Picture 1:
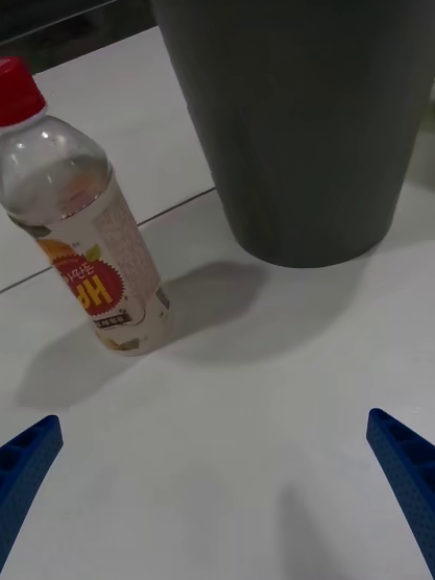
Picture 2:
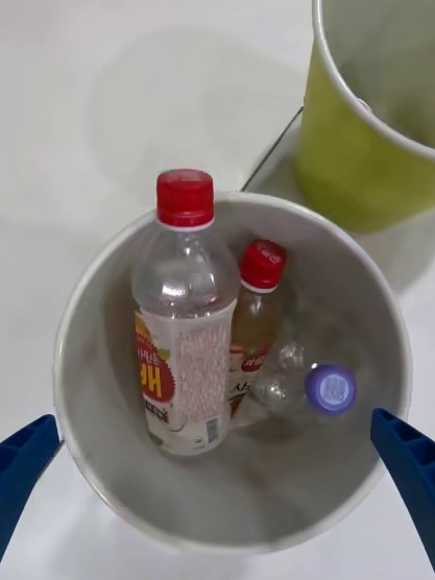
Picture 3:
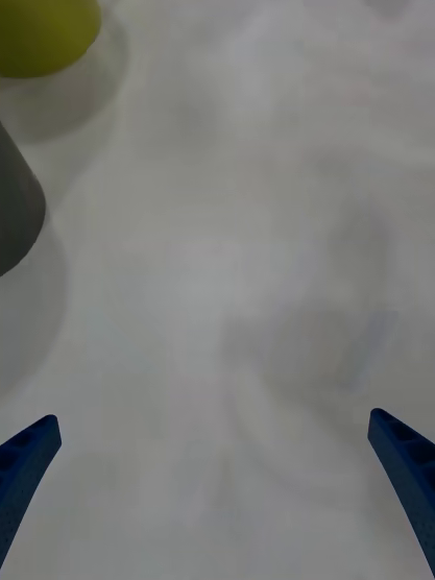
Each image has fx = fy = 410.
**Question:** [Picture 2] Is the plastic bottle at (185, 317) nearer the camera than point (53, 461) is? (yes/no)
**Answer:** Yes

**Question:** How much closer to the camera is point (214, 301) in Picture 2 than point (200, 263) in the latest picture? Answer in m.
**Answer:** 0.153 metres

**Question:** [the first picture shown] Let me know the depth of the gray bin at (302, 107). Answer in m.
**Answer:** Around 0.238 metres

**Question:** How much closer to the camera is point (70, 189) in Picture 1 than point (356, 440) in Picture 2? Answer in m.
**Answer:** 0.034 metres

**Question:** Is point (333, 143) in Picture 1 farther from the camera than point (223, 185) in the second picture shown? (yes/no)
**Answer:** No

